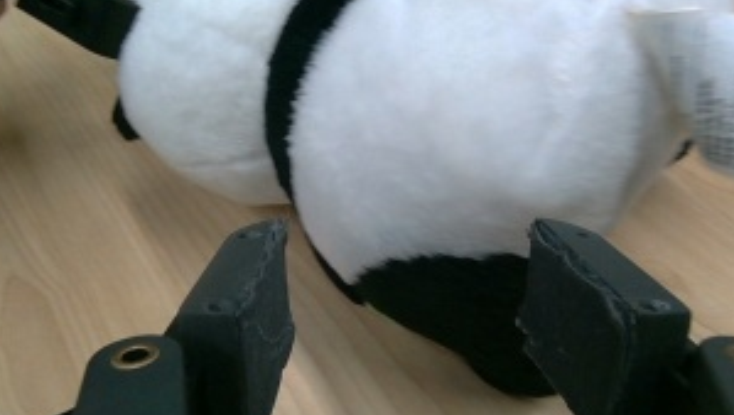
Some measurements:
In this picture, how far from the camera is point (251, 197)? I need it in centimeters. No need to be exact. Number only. 22
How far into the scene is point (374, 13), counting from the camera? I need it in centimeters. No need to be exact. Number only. 15
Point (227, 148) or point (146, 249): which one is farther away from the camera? point (146, 249)
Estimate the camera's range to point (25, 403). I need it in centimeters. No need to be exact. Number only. 20
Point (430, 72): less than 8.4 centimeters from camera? No.
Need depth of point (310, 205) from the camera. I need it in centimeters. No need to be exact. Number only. 18
